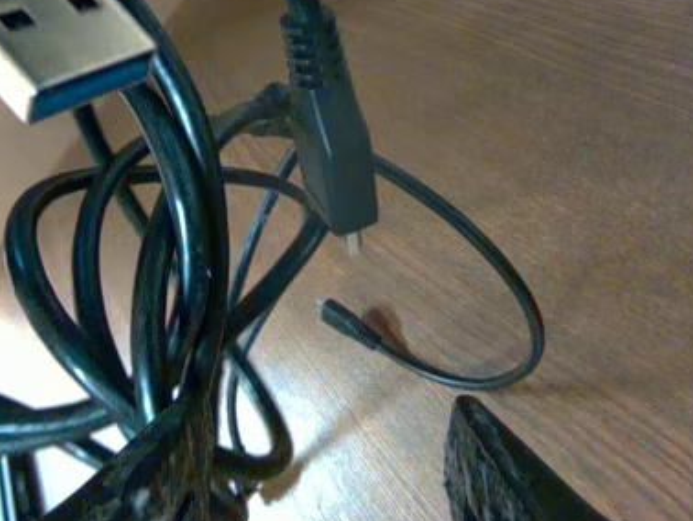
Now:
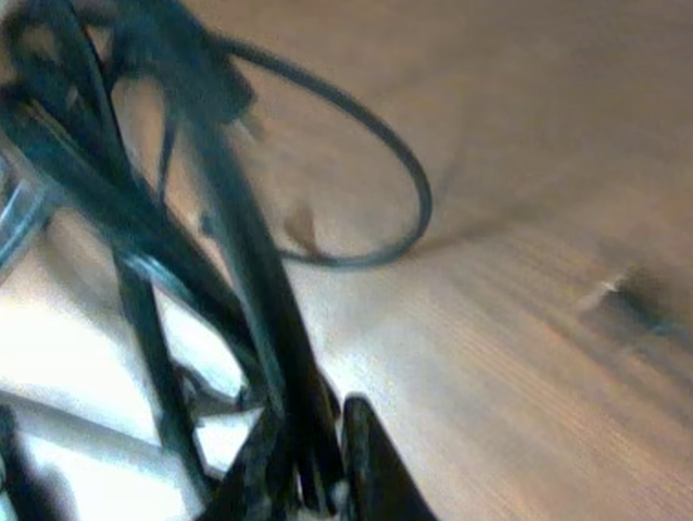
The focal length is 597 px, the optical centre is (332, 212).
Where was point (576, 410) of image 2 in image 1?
out of view
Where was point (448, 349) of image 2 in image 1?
hidden
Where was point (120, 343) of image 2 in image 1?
hidden
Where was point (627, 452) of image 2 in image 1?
out of view
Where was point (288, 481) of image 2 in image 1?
on the gripper
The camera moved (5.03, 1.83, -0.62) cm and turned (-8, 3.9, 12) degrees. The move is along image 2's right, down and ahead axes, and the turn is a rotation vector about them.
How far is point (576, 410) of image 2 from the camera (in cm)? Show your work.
Same point in image 1: out of view, so can't triangulate
Depth by eye ≈ 23.1 cm
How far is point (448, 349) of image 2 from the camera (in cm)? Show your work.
Same point in image 1: hidden, so can't triangulate
Depth by eye ≈ 27.0 cm
